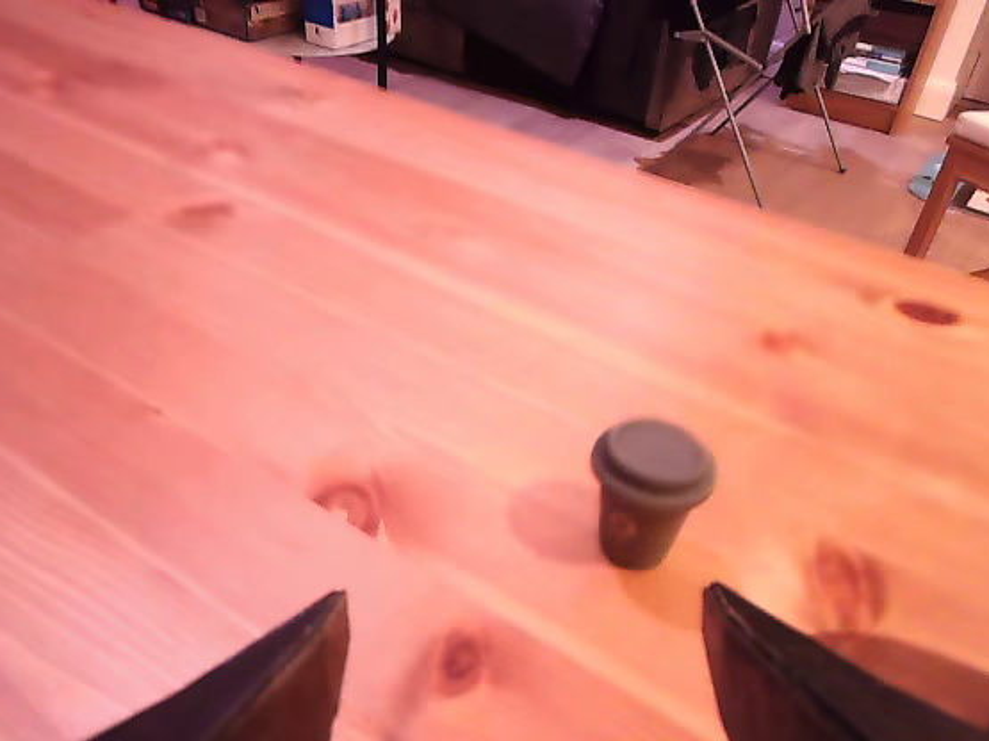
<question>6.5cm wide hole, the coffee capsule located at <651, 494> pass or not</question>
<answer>Yes.</answer>
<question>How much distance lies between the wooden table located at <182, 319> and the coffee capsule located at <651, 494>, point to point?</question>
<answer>22.2cm.</answer>
